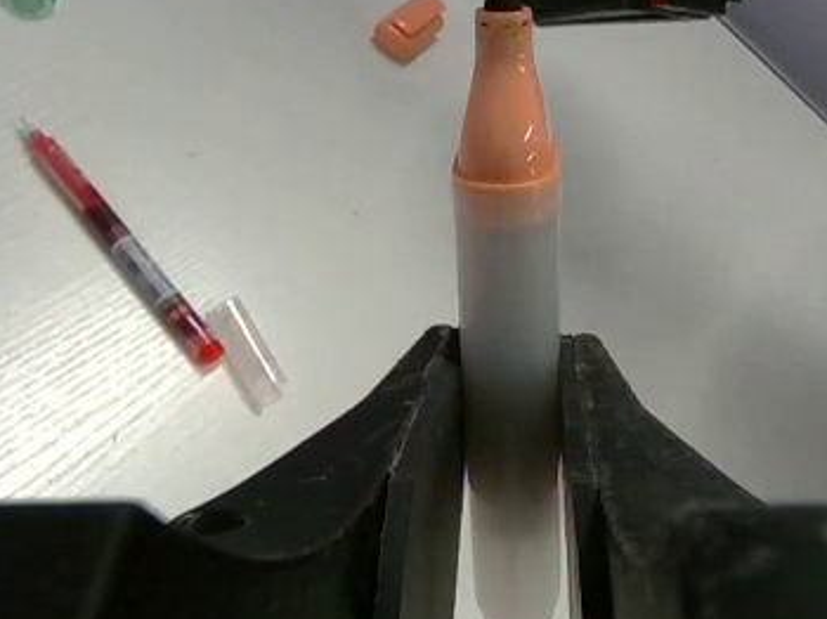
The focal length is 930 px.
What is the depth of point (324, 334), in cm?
38.1
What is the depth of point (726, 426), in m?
0.470
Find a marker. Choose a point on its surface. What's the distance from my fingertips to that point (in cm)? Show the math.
Where the fingertips would meet: pixel (513, 348), depth ≈ 14.9 cm
Marker: pixel (509, 152), depth ≈ 11.8 cm
Ahead = object depth - fingertip depth = 11.8 - 14.9 = -3.1 cm
Right of the fingertips ≈ 0.1 cm
Down from the fingertips ≈ -2.8 cm
Distance = √(ahead² + right² + down²) = √((-3.1)² + 0.1² + (-2.8)²) = 4.2 cm
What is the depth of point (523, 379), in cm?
12.7
